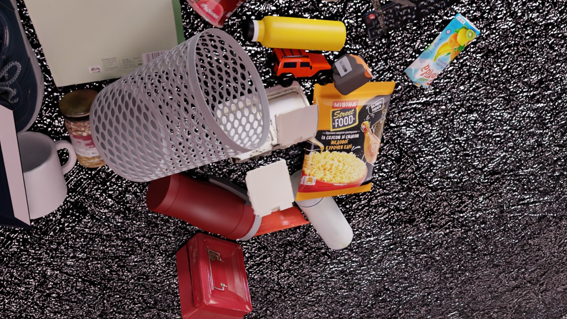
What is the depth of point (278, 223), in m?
0.899
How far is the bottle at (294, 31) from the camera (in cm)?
66.6
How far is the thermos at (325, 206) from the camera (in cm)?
95.7
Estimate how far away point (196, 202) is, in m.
0.788
